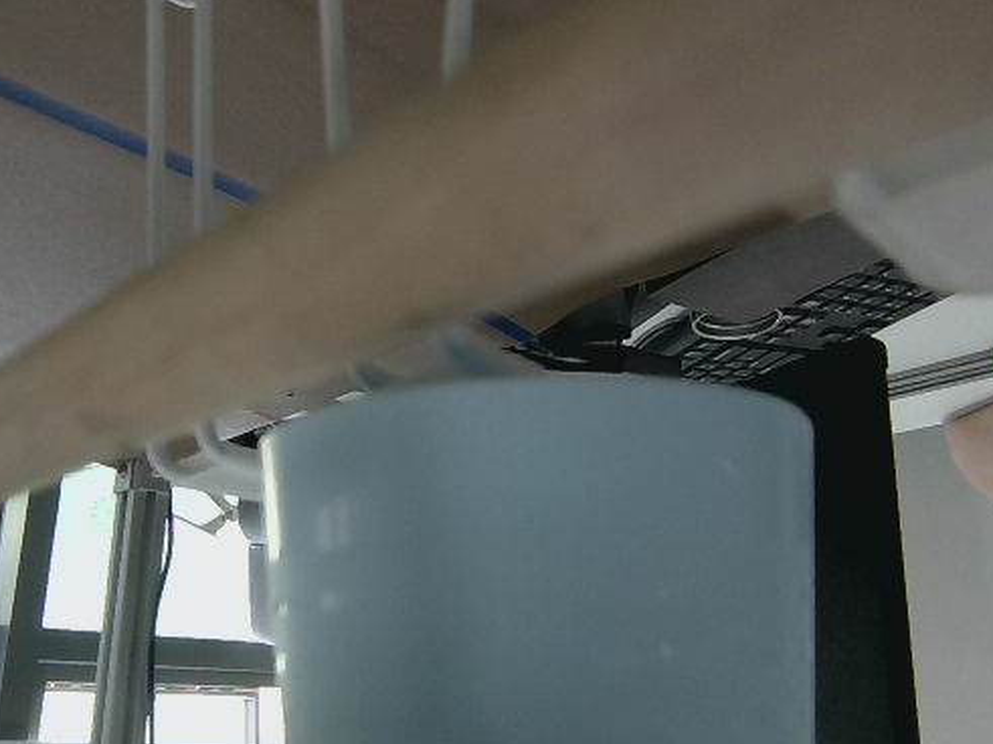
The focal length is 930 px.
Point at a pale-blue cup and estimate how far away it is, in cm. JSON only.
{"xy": [547, 647], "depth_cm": 10.1}
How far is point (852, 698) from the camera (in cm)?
38.5
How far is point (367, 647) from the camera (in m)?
0.108
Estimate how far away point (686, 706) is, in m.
0.105
